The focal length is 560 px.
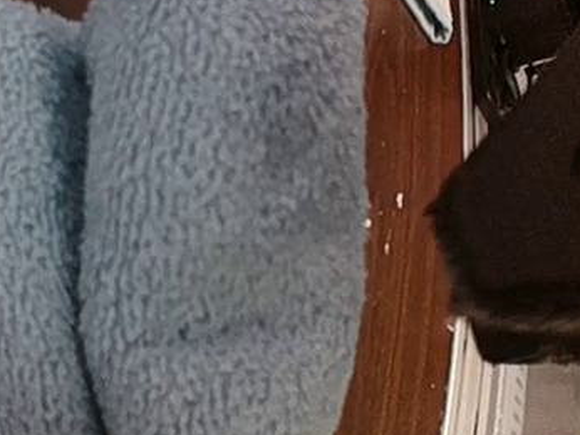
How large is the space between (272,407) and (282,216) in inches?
0.98

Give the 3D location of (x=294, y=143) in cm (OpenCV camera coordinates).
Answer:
(0.1, -1.0, 7.3)

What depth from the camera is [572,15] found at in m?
0.355

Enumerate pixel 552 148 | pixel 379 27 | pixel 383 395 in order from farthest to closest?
pixel 379 27 → pixel 383 395 → pixel 552 148

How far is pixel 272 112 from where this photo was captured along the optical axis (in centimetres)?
7.1

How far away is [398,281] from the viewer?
8.23 inches

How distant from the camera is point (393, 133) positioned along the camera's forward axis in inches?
8.95

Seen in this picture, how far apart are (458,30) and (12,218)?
0.346m

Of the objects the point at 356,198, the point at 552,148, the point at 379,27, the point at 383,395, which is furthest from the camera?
the point at 379,27

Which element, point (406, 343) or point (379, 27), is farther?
point (379, 27)

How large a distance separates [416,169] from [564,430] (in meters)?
0.361

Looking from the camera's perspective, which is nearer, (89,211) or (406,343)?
(89,211)

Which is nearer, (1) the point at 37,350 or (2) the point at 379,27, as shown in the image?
(1) the point at 37,350

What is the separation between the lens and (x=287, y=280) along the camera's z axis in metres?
0.074

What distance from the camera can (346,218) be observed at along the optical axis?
0.259ft

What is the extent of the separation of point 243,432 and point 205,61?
0.157 feet

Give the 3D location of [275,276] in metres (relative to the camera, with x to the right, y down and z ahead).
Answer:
(-0.002, 0.008, 0.073)

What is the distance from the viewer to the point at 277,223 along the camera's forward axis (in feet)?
0.238

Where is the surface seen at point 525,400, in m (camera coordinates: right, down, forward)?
(0.157, 0.119, 0.339)

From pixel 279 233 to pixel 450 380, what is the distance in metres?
0.195

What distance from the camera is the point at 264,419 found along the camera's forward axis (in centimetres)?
7.0

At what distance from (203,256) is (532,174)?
0.131ft

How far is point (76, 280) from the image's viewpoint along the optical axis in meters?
0.077
